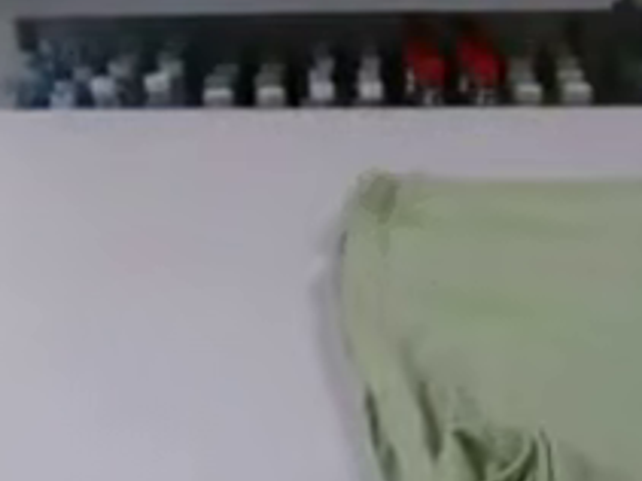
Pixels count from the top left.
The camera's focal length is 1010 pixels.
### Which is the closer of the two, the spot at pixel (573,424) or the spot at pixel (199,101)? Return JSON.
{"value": "spot at pixel (573,424)"}

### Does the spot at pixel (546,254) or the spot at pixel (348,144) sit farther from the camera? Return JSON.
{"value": "spot at pixel (348,144)"}

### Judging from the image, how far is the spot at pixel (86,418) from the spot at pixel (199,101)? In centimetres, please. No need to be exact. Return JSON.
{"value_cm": 121}

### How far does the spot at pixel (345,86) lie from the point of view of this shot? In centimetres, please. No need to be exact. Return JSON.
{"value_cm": 151}

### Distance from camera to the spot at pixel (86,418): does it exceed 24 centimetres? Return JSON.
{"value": true}

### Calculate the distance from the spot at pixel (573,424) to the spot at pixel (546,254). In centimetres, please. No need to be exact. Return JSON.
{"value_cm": 13}

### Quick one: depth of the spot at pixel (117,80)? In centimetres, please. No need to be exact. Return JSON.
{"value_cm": 149}

